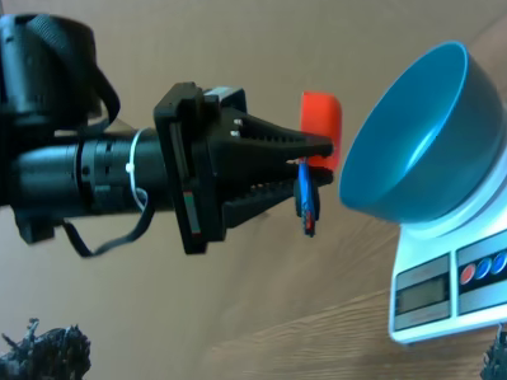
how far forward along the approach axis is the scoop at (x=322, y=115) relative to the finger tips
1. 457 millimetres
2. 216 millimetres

2.

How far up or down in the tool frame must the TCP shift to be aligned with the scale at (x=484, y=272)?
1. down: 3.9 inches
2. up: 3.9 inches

1.

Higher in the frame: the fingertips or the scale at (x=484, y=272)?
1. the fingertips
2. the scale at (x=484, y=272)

2.

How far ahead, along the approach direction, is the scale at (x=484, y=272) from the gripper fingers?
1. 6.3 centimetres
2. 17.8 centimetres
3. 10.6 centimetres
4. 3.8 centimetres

2.

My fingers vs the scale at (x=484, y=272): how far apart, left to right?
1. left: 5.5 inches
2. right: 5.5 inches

2.

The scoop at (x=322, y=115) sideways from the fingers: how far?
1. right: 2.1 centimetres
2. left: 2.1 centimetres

1.

